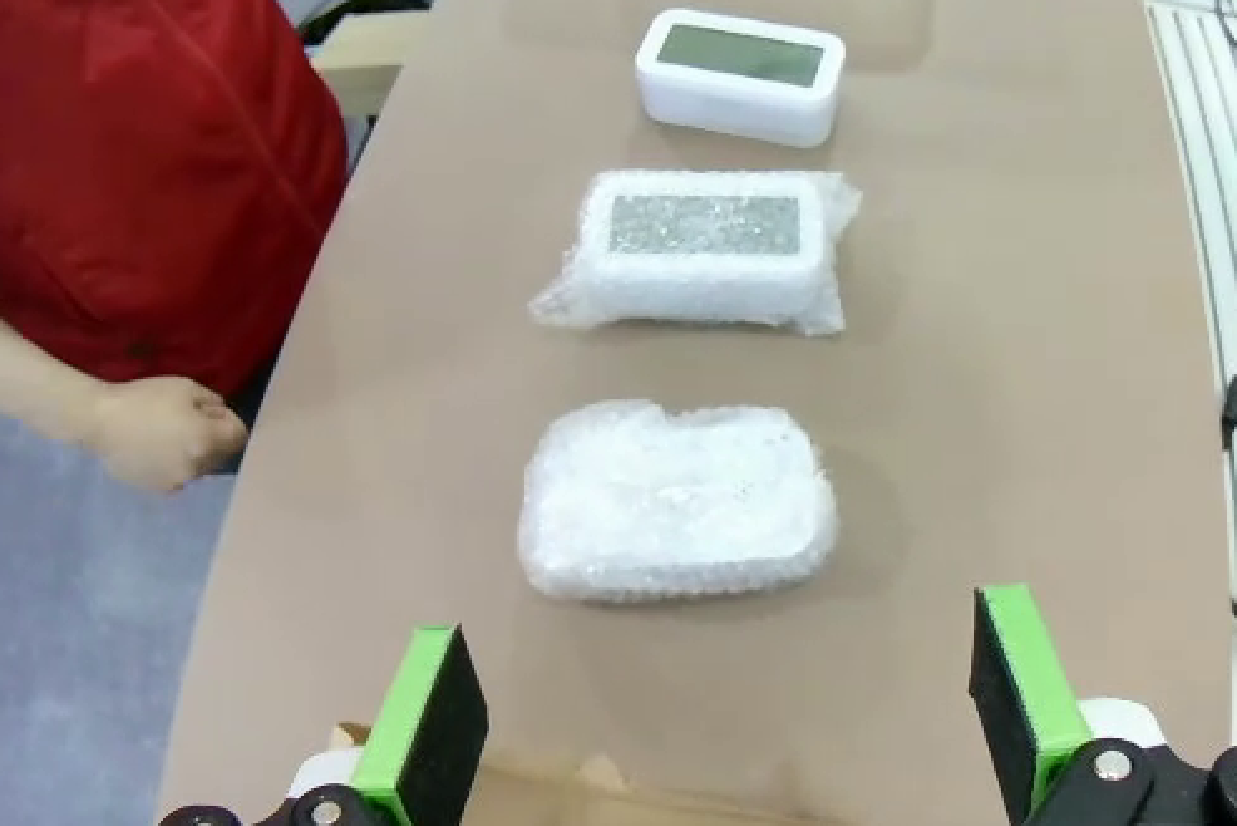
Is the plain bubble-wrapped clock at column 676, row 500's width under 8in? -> yes
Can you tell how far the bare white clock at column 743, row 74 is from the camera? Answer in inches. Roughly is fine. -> 23
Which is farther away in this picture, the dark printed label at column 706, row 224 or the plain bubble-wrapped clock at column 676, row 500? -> dark printed label
